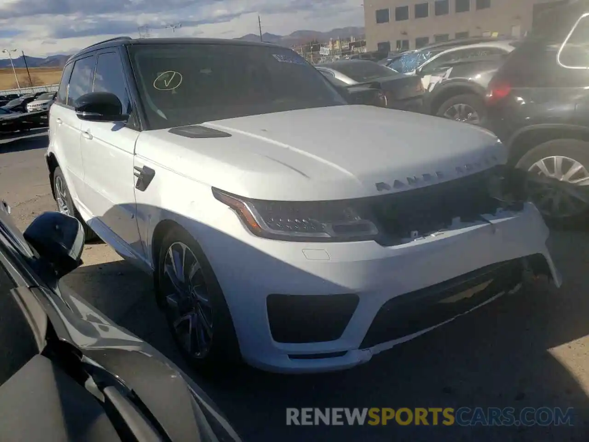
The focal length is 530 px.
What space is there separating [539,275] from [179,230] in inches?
76.3

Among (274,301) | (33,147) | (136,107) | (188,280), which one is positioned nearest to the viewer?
(274,301)

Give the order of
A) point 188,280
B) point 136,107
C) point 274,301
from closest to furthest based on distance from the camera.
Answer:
point 274,301, point 188,280, point 136,107

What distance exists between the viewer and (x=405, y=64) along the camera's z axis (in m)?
15.9

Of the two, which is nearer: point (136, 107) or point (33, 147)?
point (136, 107)

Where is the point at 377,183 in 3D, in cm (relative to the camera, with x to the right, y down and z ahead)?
(36, -16, 233)

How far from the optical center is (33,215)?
21.7ft

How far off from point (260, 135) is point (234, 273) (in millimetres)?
872

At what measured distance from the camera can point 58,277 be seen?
215cm

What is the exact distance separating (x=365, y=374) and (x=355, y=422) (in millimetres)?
364

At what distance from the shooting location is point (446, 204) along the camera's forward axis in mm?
2562

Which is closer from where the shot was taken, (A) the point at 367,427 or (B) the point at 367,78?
(A) the point at 367,427

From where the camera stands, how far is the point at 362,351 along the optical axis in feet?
7.67

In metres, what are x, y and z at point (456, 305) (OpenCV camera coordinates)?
(0.77, 0.40, 2.52)

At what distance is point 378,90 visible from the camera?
5242mm

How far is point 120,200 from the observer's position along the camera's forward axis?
337 cm

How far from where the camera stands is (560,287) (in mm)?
3512

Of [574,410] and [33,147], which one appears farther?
[33,147]

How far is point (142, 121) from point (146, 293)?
1.41m

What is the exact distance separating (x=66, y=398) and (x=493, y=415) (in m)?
1.98

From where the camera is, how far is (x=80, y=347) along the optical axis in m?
1.47

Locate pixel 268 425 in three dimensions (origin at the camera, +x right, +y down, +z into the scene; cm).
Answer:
(-12, 97, 252)

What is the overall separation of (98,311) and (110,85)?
2.32 metres
